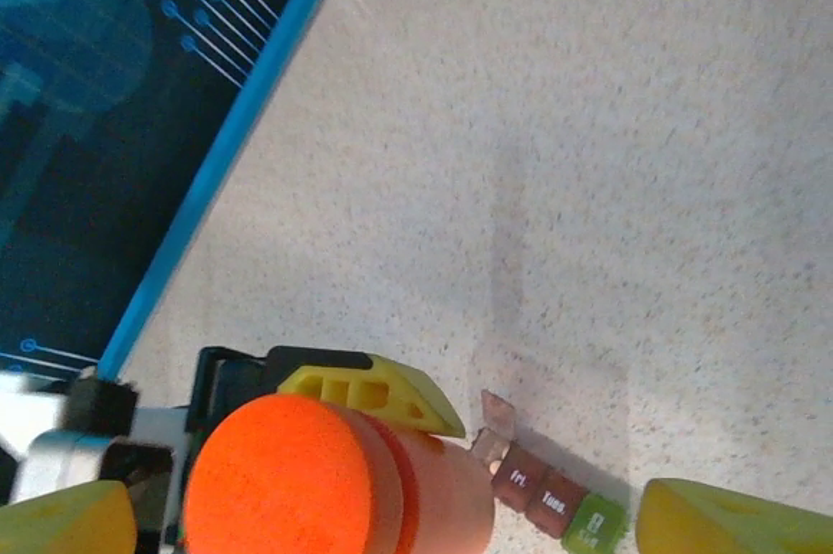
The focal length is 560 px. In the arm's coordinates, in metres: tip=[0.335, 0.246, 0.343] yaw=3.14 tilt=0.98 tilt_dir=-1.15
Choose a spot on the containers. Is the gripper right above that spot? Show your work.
Containers: pixel (555, 497)
Going straight down, the gripper lands at: (655, 527)
Offset right in the picture ≈ -0.055 m
Offset up in the picture ≈ 0.020 m
Picture right, in the arm's axes = (cos(yaw), sin(yaw)) = (cos(3.14), sin(3.14)) = (-1.000, 0.002)
Picture up, in the arm's axes = (-sin(yaw), cos(yaw)) = (-0.002, -1.000)
Move = offset right × picture right + offset up × picture up = -0.055 × (-1.000, 0.002) + 0.020 × (-0.002, -1.000) = (0.055, -0.020) m
New position = tip + move = (0.335, 0.246) + (0.055, -0.020) = (0.390, 0.226) m
Length of the move = √(0.055² + (-0.020)²) = 0.059 m
Lined up (within 0.02 m)? 0.059 ≥ 0.02, so no
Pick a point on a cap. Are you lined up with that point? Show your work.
Cap: pixel (289, 524)
Going straight down, the gripper lands at: (655, 527)
Offset right in the picture ≈ -0.033 m
Offset up in the picture ≈ -0.002 m
Picture right, in the arm's axes = (cos(yaw), sin(yaw)) = (cos(3.14), sin(3.14)) = (-1.000, 0.002)
Picture up, in the arm's axes = (-sin(yaw), cos(yaw)) = (-0.002, -1.000)
Move = offset right × picture right + offset up × picture up = -0.033 × (-1.000, 0.002) + (-0.002) × (-0.002, -1.000) = (0.033, 0.002) m
New position = tip + move = (0.335, 0.246) + (0.033, 0.002) = (0.368, 0.248) m
Length of the move = √(0.033² + 0.002²) = 0.033 m
Lined up (within 0.02 m)? 0.033 ≥ 0.02, so no
